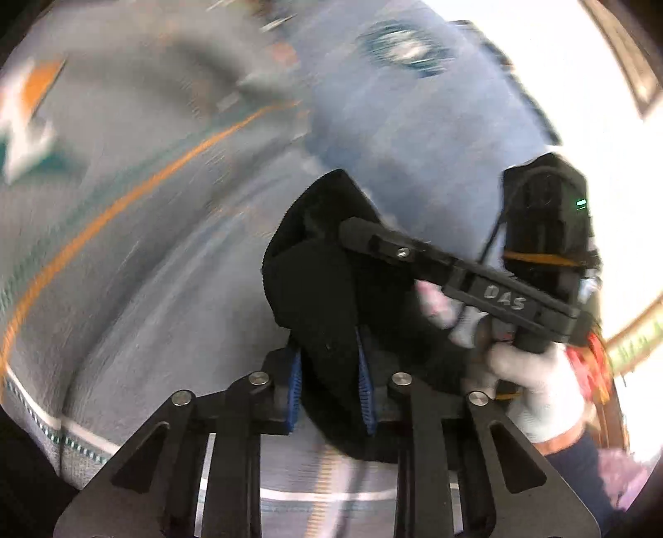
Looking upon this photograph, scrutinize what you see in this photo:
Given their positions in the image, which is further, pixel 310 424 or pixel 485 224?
pixel 485 224

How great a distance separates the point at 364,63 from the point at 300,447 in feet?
1.71

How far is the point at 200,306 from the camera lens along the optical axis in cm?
15.9

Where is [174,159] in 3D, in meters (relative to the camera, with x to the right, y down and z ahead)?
(-0.100, -0.072, 0.133)

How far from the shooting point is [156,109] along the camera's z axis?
0.11 metres

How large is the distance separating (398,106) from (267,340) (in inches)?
16.65

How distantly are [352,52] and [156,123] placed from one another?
1.282 ft

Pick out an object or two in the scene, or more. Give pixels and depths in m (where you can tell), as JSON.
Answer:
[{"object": "pants", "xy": [319, 290]}, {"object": "blanket", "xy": [145, 248], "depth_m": 0.123}]

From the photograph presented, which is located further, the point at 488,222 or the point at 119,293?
the point at 488,222

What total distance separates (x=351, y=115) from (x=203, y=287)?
1.216ft

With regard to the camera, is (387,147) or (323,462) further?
(387,147)

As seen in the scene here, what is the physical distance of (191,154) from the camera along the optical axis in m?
0.15

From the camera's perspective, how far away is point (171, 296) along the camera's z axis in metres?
0.15

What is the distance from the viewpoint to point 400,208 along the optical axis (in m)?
0.47

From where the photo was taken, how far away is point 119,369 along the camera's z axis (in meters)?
0.10

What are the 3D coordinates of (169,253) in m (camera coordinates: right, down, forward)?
(-0.111, -0.013, 0.154)

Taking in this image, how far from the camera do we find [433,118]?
1.241ft

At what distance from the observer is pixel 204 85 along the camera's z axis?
5.37 inches
